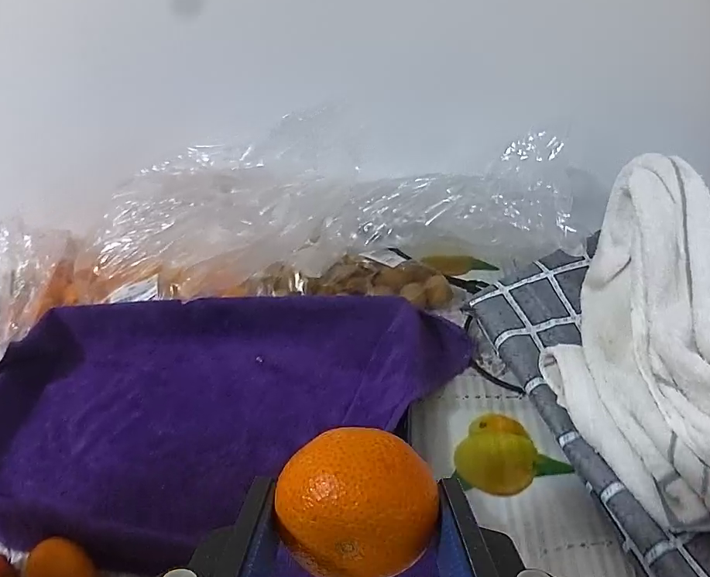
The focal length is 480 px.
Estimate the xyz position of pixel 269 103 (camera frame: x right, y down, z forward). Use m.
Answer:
(-0.076, -0.170, 0.408)

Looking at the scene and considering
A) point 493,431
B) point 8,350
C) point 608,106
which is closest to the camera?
point 493,431

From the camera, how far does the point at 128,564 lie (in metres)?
0.204

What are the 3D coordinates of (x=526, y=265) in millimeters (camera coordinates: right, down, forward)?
(135, -21, 362)

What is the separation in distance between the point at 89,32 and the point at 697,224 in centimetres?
51.1

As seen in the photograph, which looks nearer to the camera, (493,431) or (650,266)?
(650,266)

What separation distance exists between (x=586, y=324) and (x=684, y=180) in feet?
0.390

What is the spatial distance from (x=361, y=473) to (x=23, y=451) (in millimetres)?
324

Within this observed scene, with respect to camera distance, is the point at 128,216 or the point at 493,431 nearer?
the point at 493,431

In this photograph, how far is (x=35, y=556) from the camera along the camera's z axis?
0.592 feet

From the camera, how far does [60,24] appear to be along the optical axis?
354 millimetres

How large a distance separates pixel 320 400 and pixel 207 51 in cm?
31.9

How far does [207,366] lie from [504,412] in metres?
0.220

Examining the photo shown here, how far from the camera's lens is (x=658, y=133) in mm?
393

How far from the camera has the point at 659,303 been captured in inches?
9.06

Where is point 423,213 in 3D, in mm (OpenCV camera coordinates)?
(48, -53, 330)

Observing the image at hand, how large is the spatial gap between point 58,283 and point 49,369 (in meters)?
0.092

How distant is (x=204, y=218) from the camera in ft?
1.320

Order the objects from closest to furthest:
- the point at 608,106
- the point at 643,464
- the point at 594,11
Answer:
the point at 643,464 → the point at 594,11 → the point at 608,106

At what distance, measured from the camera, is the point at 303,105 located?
1.340 feet

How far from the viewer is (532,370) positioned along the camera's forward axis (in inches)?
11.09

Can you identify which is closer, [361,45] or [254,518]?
[254,518]

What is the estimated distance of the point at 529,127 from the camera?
406 mm
